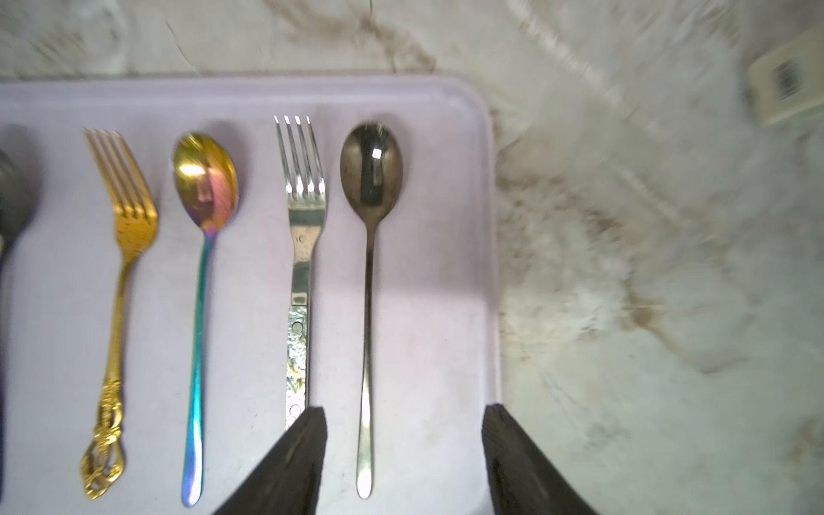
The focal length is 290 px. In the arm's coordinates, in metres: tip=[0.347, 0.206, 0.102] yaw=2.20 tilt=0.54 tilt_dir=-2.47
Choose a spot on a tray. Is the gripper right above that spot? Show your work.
Tray: pixel (436, 380)
Where the gripper would land: (411, 353)
Gap right in the picture ≈ 0.016 m
Gap up in the picture ≈ -0.015 m
Picture right, in the arm's axes = (cos(yaw), sin(yaw)) = (cos(2.20), sin(2.20)) = (-0.589, 0.808)
Picture up, in the arm's axes = (-sin(yaw), cos(yaw)) = (-0.808, -0.589)
Move = gap right · picture right + gap up · picture up = 0.016 · (-0.589, 0.808) + (-0.015) · (-0.808, -0.589) = (0.003, 0.022) m
New position = tip + move = (0.347, 0.206) + (0.003, 0.022) = (0.350, 0.228) m
Distance to move = √(0.003² + 0.022²) = 0.022 m
Lined up (within 0.02 m)? 0.022 ≥ 0.02, so no
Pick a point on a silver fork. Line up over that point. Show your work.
Silver fork: pixel (304, 186)
Where the gripper would land: (411, 353)
Gap right in the picture ≈ -0.070 m
Gap up in the picture ≈ 0.098 m
Picture right, in the arm's axes = (cos(yaw), sin(yaw)) = (cos(2.20), sin(2.20)) = (-0.589, 0.808)
Picture up, in the arm's axes = (-sin(yaw), cos(yaw)) = (-0.808, -0.589)
Move = gap right · picture right + gap up · picture up = -0.070 · (-0.589, 0.808) + 0.098 · (-0.808, -0.589) = (-0.038, -0.114) m
New position = tip + move = (0.347, 0.206) + (-0.038, -0.114) = (0.309, 0.092) m
Distance to move = √((-0.038)² + (-0.114)²) = 0.120 m
Lined up already (within 0.02 m)? 0.120 ≥ 0.02, so no
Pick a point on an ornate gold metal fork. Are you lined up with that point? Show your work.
Ornate gold metal fork: pixel (135, 215)
Where the gripper would land: (411, 353)
Gap right in the picture ≈ -0.174 m
Gap up in the picture ≈ 0.079 m
Picture right, in the arm's axes = (cos(yaw), sin(yaw)) = (cos(2.20), sin(2.20)) = (-0.589, 0.808)
Picture up, in the arm's axes = (-sin(yaw), cos(yaw)) = (-0.808, -0.589)
Move = gap right · picture right + gap up · picture up = -0.174 · (-0.589, 0.808) + 0.079 · (-0.808, -0.589) = (0.039, -0.187) m
New position = tip + move = (0.347, 0.206) + (0.039, -0.187) = (0.386, 0.019) m
Distance to move = √(0.039² + (-0.187)²) = 0.191 m
Lined up (within 0.02 m)? 0.191 ≥ 0.02, so no
